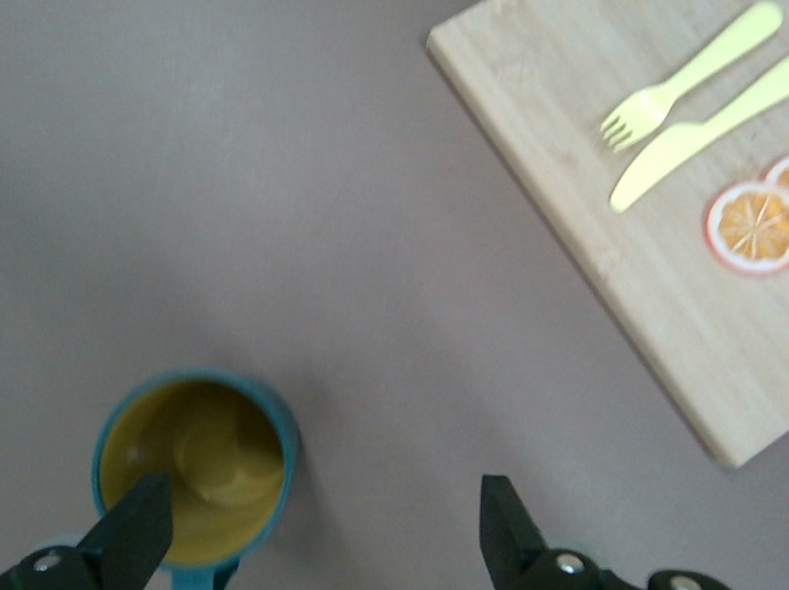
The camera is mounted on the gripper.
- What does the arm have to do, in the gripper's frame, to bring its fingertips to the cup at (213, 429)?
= left: 7.6 cm, then down: 2.3 cm, then forward: 14.5 cm
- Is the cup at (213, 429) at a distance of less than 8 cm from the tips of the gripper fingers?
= no
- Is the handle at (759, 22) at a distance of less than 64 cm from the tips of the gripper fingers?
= yes
